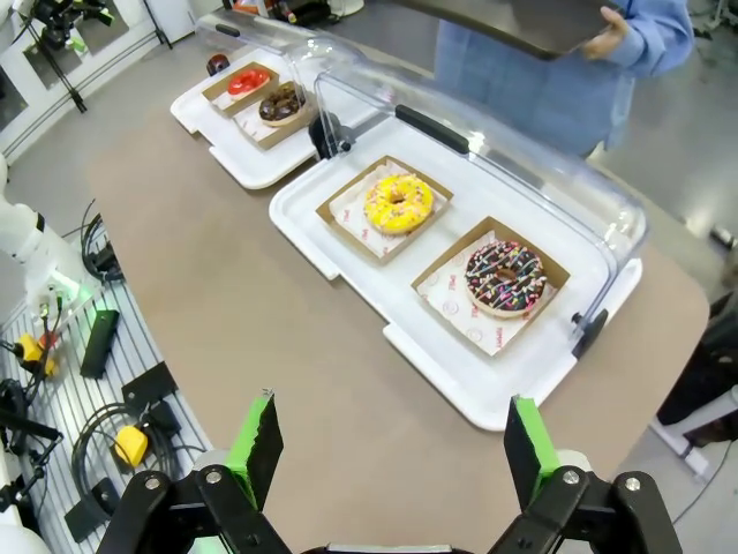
Camera-to-spot at pixel (82, 149) range, in inches?
about 100.8in
Find the distance between the spot at pixel (607, 394) and the camera. (in inches)
about 16.2in
Tell me the distance between the spot at pixel (596, 76) and the spot at pixel (337, 16). (in inches)
about 113.4in
